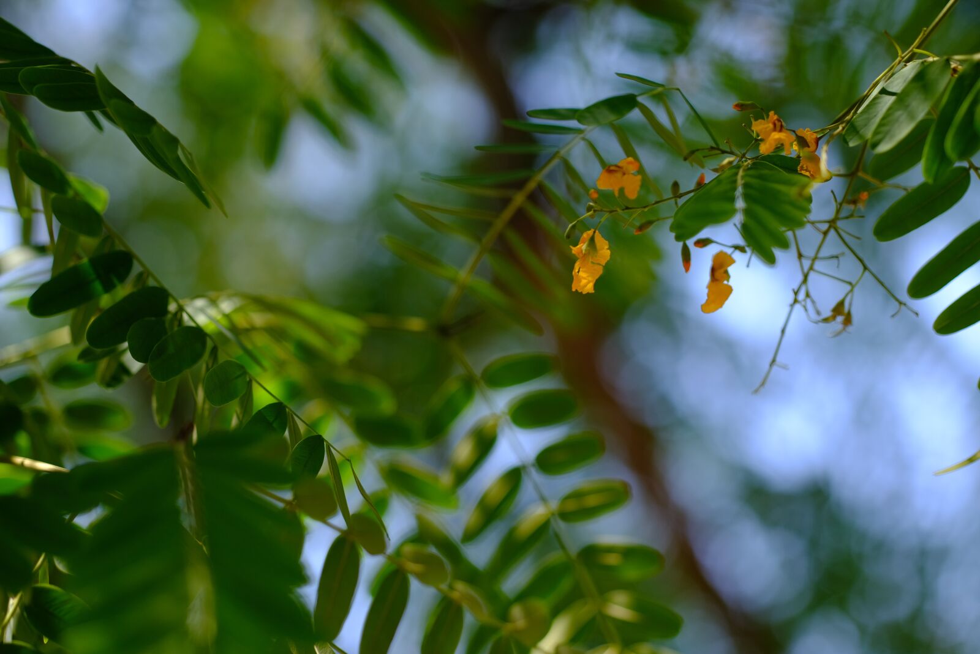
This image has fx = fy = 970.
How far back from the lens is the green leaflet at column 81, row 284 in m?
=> Its depth is about 0.247 metres.
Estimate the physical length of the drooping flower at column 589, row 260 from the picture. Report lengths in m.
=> around 0.014 metres
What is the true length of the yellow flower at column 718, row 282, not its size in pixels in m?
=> 0.014 metres or so.
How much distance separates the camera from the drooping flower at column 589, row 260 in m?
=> 0.218 metres.
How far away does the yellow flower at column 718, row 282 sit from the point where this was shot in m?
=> I'd say 0.213 metres.
